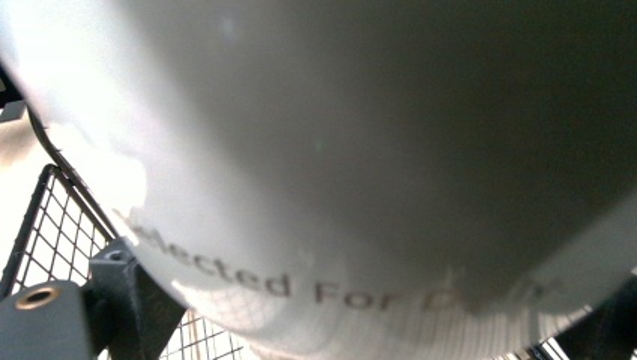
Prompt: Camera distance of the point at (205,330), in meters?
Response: 0.192m

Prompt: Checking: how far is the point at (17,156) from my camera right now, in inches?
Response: 12.7in

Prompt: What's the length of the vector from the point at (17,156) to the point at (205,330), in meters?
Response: 0.291m

